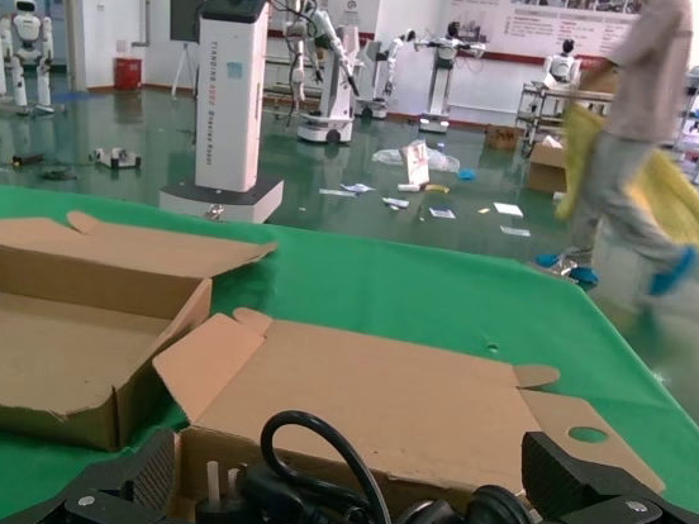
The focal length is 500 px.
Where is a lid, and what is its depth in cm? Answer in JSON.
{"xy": [409, 393], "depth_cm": 37.9}
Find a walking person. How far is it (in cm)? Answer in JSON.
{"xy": [650, 96], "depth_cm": 208.6}
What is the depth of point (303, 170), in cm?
446.2
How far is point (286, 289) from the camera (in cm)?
58.7
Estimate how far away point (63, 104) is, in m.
6.287
